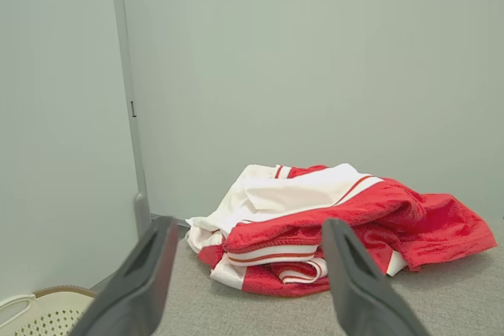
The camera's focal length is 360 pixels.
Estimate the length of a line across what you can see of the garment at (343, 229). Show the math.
Actual span ≈ 32.7 cm
Edges: (189, 231), (488, 228)
Span in pixels = √((488 − 189)² + (231 − 228)²) = 299 px
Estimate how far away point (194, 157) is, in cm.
104.2
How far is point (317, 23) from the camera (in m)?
0.782
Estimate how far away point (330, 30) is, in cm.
77.8
